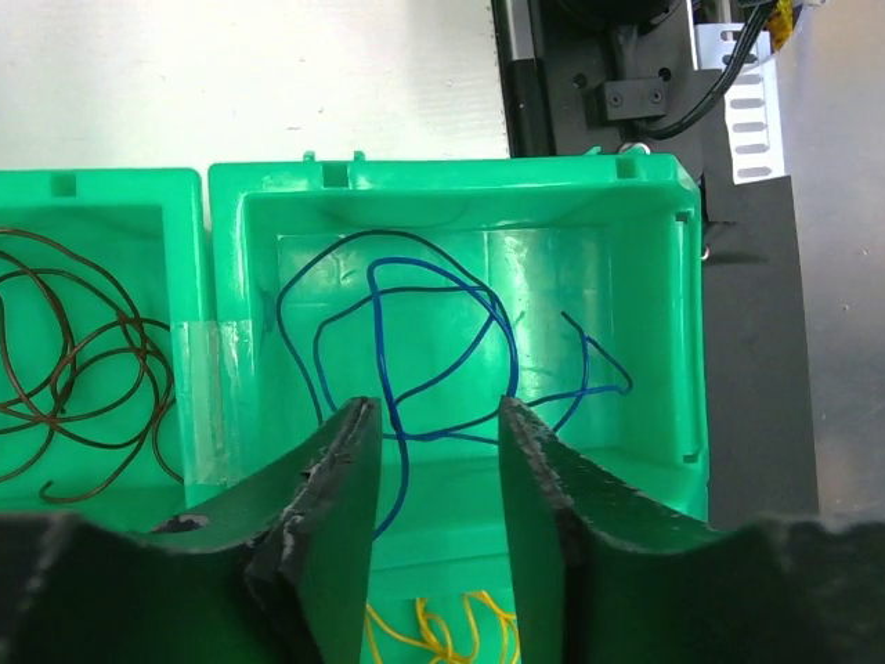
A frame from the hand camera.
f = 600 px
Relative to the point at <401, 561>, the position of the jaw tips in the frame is higher.
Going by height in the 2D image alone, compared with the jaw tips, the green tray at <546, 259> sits higher.
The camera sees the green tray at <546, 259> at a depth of 0.26 m.
